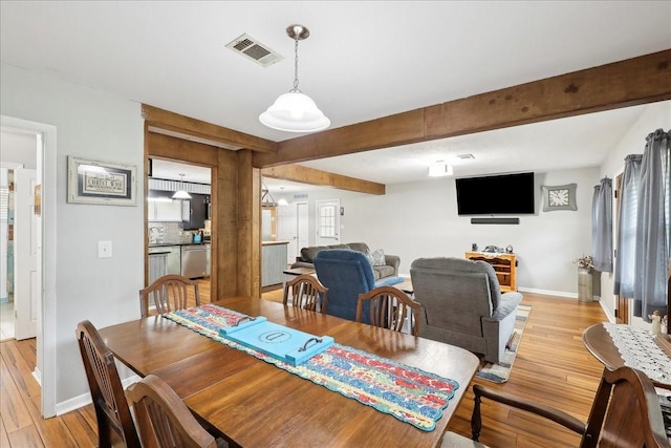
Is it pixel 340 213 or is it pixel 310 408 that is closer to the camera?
pixel 310 408

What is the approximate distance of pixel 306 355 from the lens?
1.38m

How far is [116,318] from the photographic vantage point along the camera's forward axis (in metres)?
2.49

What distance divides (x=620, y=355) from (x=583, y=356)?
7.47 ft

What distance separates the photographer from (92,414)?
220 centimetres

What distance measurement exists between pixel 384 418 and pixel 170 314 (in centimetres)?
166

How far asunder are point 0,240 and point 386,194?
25.1ft

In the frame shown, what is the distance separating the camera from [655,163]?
6.86 feet

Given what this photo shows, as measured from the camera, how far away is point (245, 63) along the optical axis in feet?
6.43

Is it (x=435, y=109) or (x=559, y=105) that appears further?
(x=435, y=109)

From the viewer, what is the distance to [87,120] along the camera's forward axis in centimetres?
233

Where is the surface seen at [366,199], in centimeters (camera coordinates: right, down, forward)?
(88, -69, 870)

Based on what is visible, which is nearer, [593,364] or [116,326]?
[116,326]

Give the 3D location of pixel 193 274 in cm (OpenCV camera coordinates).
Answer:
(-334, 118, 715)

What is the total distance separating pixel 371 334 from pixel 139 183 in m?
2.33

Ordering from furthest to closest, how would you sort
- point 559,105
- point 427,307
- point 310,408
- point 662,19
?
point 427,307, point 559,105, point 662,19, point 310,408

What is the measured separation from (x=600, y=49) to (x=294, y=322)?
246cm

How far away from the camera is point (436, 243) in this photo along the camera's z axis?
7441 mm

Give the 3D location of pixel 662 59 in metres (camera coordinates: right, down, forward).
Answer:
(1.96, -0.99, 1.83)

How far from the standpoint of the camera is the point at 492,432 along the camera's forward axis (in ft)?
6.62

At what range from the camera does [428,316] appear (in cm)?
314

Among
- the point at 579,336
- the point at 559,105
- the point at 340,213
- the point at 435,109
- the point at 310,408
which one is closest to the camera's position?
the point at 310,408

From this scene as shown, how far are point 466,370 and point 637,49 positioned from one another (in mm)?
2135
